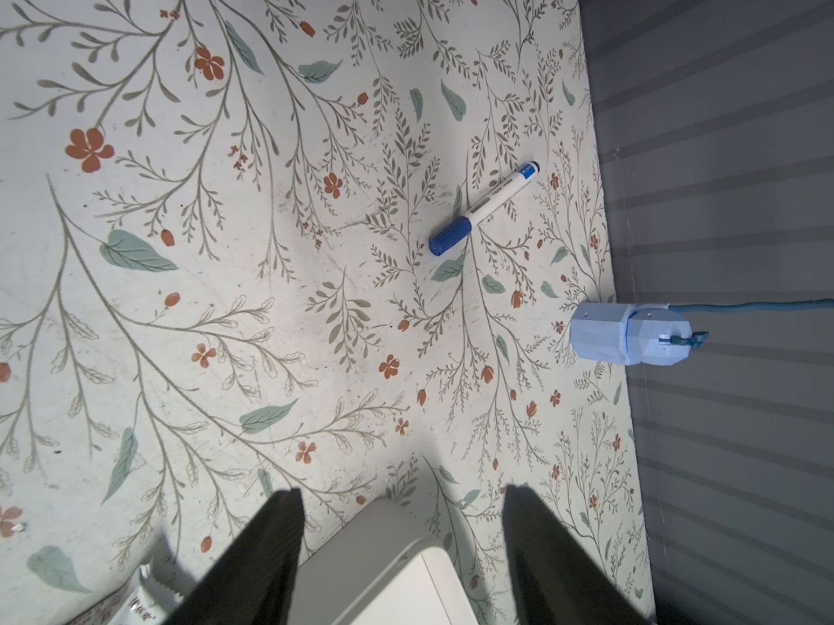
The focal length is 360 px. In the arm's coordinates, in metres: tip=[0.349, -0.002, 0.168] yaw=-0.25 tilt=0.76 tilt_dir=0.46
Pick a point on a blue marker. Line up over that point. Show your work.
Blue marker: pixel (508, 187)
Going straight down, the gripper lands at: (250, 390)
Offset right in the picture ≈ 0.208 m
Offset up in the picture ≈ 0.143 m
Picture right, in the arm's axes = (cos(yaw), sin(yaw)) = (cos(-0.25), sin(-0.25)) = (0.969, -0.247)
Picture up, in the arm's axes = (-sin(yaw), cos(yaw)) = (0.247, 0.969)
Move = offset right × picture right + offset up × picture up = 0.208 × (0.969, -0.247) + 0.143 × (0.247, 0.969) = (0.237, 0.087) m
Target = tip + move = (0.349, -0.002) + (0.237, 0.087) = (0.586, 0.085) m
Length of the move = √(0.237² + 0.087²) = 0.252 m
Lined up already (within 0.02 m)? 0.252 ≥ 0.02, so no
